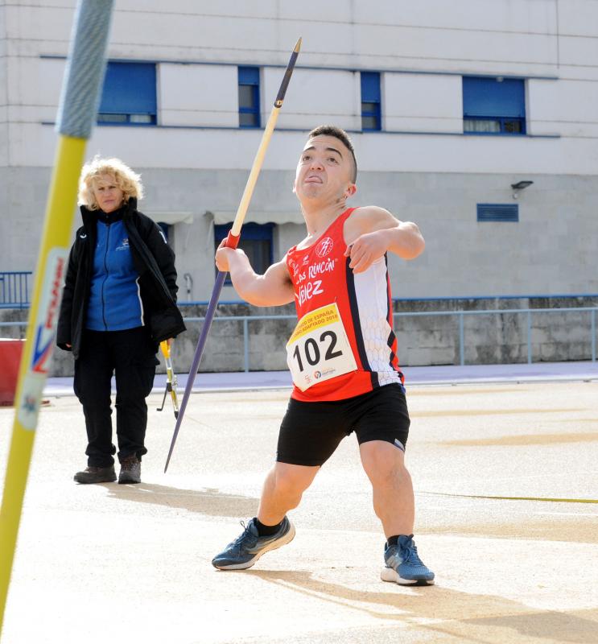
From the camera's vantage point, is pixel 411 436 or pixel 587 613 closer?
pixel 587 613

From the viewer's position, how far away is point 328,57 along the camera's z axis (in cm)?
5079

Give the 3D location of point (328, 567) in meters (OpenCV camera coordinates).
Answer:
(0.11, 0.88, 8.66)

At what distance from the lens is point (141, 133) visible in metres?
48.3

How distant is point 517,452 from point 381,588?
29.9ft

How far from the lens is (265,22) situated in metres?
49.8

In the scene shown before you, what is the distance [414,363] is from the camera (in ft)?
135

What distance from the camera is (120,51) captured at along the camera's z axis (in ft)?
156

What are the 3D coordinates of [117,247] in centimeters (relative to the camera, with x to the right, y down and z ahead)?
(-105, -43, 1412)

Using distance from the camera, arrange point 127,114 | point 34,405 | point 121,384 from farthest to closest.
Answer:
point 127,114
point 121,384
point 34,405

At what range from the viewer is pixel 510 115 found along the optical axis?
54.0 m

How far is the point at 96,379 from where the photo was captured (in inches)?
555

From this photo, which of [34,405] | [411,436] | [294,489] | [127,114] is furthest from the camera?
[127,114]

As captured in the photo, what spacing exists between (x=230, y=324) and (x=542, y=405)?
1416 cm

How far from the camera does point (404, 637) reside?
20.8 feet

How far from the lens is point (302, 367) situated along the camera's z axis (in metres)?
8.67

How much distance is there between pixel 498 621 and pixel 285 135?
1719 inches

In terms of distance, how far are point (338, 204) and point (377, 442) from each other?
47.6 inches

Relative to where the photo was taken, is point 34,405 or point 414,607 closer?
point 34,405

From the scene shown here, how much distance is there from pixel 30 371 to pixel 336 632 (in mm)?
3064

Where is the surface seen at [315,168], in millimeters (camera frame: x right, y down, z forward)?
(63, -570, 9018)

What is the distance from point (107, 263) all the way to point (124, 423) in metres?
0.96

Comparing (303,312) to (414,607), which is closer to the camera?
(414,607)
